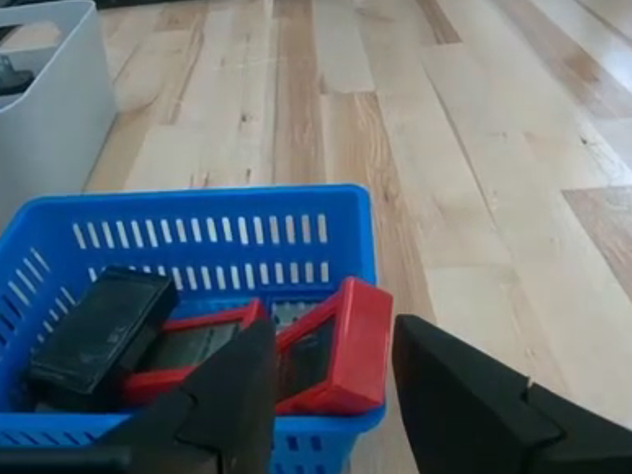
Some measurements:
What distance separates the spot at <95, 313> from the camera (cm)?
Maybe 21.2cm.
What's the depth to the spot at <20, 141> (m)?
It's roughly 0.268m from the lens.
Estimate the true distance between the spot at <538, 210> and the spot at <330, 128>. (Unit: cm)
About 15.5cm.
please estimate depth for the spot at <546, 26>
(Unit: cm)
It's about 50.0cm away.
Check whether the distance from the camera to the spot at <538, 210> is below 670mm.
Yes
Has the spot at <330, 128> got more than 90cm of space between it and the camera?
No
